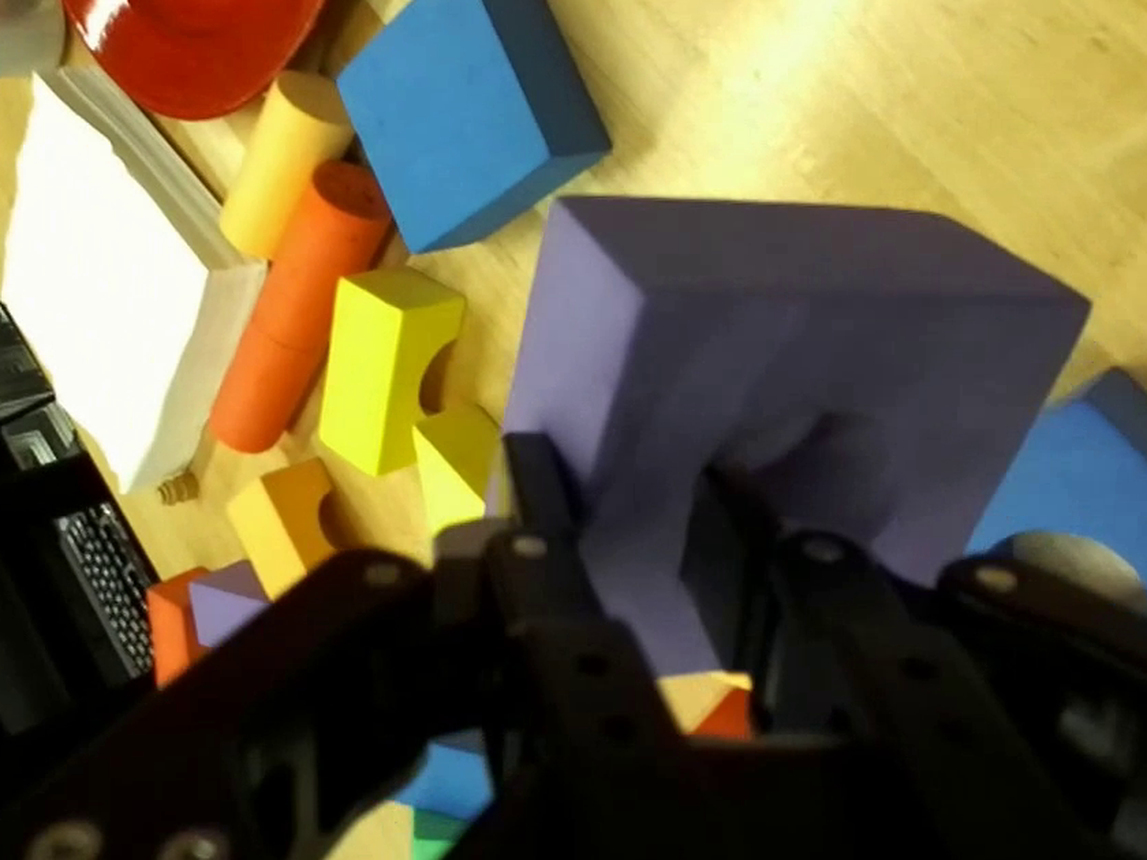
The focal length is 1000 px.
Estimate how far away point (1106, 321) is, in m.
0.26
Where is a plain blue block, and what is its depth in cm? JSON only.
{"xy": [451, 109], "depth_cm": 34.8}
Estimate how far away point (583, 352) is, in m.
0.15
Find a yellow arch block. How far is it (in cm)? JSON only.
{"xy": [377, 374], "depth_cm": 40.1}
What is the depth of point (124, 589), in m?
1.10
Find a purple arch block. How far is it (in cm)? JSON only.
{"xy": [834, 265], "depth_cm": 15.0}
